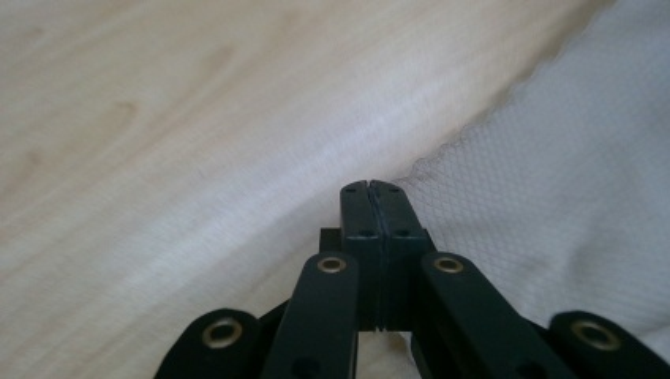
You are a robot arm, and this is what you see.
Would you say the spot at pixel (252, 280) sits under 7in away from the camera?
Yes.
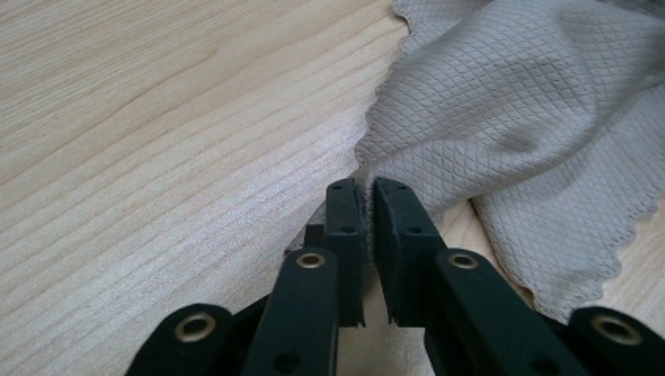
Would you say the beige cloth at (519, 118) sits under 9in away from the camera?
Yes.
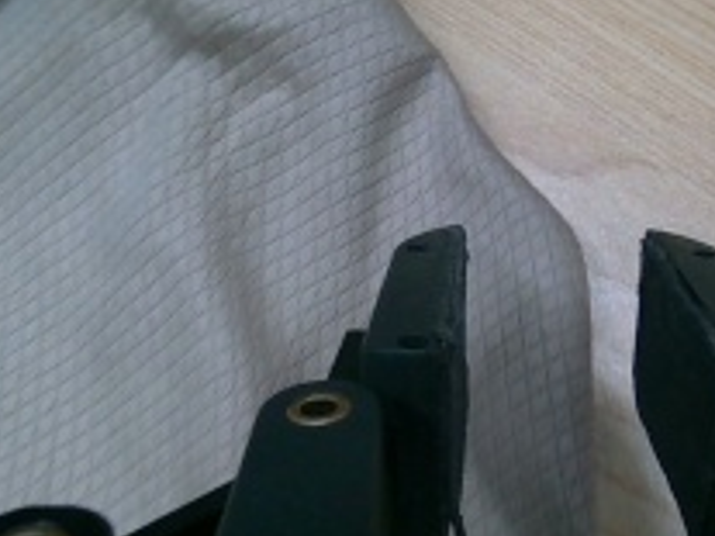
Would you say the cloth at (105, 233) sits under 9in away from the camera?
Yes.
